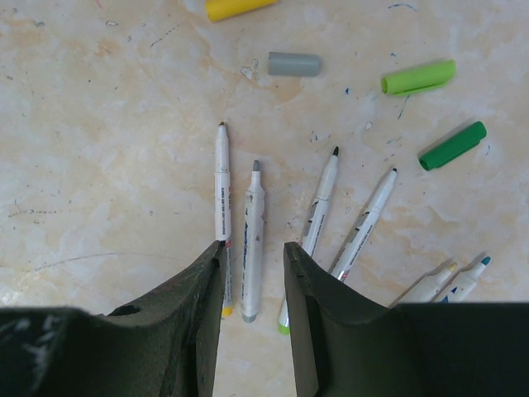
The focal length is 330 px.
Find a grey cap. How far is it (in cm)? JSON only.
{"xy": [303, 65], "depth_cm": 19.1}
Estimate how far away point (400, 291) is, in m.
0.233
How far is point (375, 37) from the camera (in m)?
0.198
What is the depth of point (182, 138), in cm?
20.7
